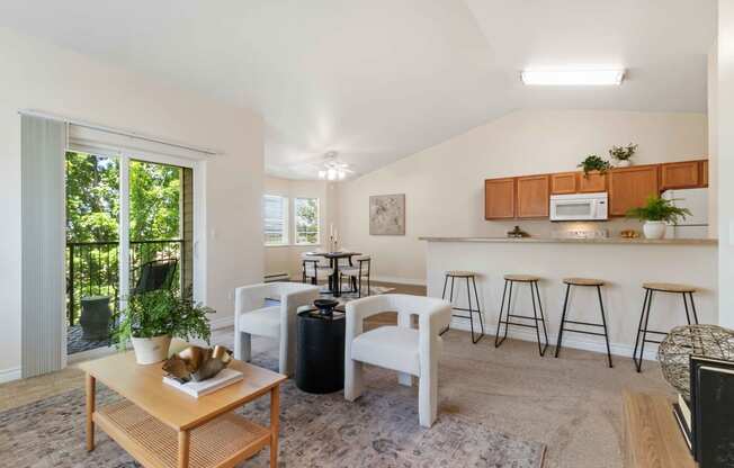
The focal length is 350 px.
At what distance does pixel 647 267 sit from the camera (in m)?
3.27

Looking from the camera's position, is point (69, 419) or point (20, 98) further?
point (20, 98)

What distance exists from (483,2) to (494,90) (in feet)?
7.68

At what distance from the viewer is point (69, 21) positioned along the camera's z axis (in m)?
2.66

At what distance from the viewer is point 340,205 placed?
28.6 ft

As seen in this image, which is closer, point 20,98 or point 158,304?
point 158,304

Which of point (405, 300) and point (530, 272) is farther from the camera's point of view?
point (530, 272)

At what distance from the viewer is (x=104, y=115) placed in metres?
3.17

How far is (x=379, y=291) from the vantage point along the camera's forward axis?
6422mm

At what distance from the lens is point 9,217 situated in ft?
8.71

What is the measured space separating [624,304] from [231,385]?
3544mm

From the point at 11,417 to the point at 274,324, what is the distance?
5.31ft

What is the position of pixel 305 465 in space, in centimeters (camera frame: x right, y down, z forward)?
(-30, 114, 173)

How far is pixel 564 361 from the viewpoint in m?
3.16

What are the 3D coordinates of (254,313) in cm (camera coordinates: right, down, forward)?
(-95, 67, 296)

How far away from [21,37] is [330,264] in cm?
455

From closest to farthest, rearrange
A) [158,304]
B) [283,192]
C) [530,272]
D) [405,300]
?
[158,304] → [405,300] → [530,272] → [283,192]

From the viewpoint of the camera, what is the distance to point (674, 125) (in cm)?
489

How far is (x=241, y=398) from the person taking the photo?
1.52m

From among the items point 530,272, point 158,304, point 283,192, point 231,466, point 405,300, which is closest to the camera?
point 231,466

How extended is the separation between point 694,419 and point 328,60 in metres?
3.80

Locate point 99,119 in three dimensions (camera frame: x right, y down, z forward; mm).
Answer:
(-2389, -1021, 3133)

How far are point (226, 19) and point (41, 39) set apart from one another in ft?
4.84
